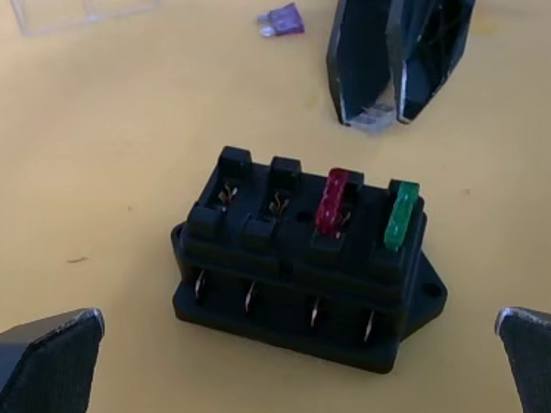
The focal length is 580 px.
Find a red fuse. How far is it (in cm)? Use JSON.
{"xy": [335, 201], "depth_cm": 14.4}
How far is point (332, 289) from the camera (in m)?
0.146
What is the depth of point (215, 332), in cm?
17.5
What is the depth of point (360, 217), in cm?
15.1
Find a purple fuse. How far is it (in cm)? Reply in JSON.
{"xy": [279, 21], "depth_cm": 25.7}
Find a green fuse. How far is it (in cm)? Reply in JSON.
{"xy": [404, 214], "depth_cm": 14.1}
